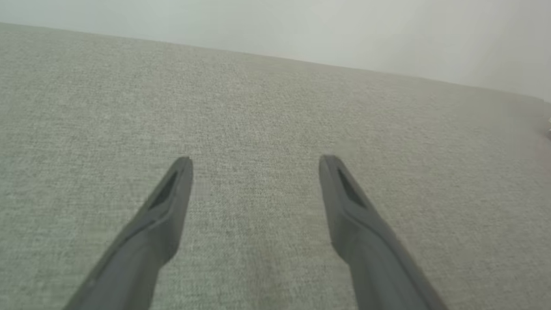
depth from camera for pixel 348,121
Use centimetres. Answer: 25.8 cm
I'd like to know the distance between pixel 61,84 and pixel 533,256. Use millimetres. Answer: 318 mm
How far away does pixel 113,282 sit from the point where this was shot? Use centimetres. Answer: 6.2 cm
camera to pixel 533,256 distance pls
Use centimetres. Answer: 19.3 cm
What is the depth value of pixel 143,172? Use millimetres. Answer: 156 mm
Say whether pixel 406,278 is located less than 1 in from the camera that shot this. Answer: nope
